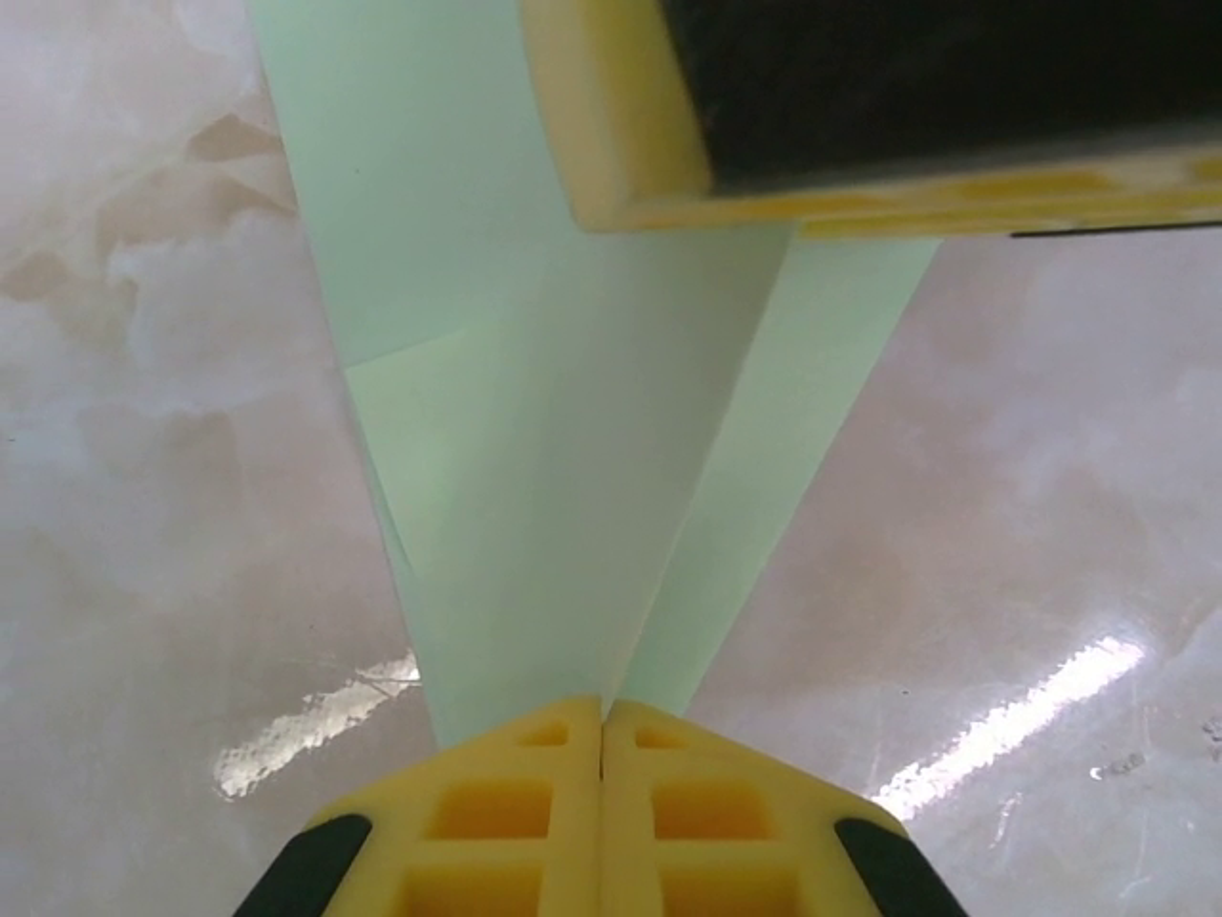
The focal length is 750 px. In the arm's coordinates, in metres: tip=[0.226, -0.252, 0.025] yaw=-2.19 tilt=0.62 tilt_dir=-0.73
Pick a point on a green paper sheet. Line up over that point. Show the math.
Green paper sheet: at (596, 415)
Spot straight below the gripper: (596, 717)
Offset right in the picture ≈ 0.000 m
Offset up in the picture ≈ 0.045 m
Picture right, in the arm's axes = (cos(yaw), sin(yaw)) = (cos(-2.19), sin(-2.19)) = (-0.580, -0.814)
Picture up, in the arm's axes = (-sin(yaw), cos(yaw)) = (0.814, -0.580)
Move = offset right * picture right + offset up * picture up = 0.000 * (-0.580, -0.814) + 0.045 * (0.814, -0.580) = (0.037, -0.026) m
Goal = tip + move = (0.226, -0.252) + (0.037, -0.026) = (0.263, -0.278) m
Distance to move = sqrt(0.037^2 + (-0.026)^2) = 0.045 m
Lined up to begin with (within 0.02 m)? 0.045 >= 0.02, so no
